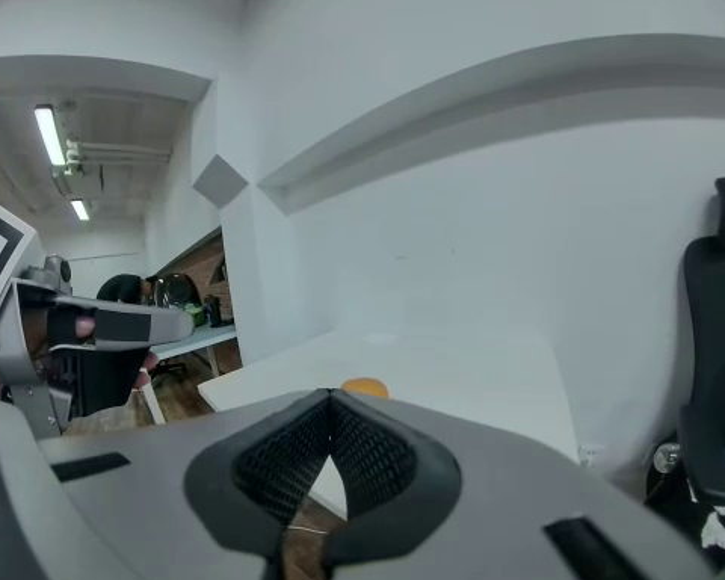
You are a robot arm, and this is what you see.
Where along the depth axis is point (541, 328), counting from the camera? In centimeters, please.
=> 56.6 cm
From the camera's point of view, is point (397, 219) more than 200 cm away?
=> no
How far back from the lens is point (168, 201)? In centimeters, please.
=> 224.6 cm
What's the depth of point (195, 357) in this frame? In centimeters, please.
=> 279.6 cm
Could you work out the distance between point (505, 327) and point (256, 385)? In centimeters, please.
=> 71.8 cm
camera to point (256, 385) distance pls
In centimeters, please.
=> 54.8 cm
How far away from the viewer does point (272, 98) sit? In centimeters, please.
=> 77.9 cm
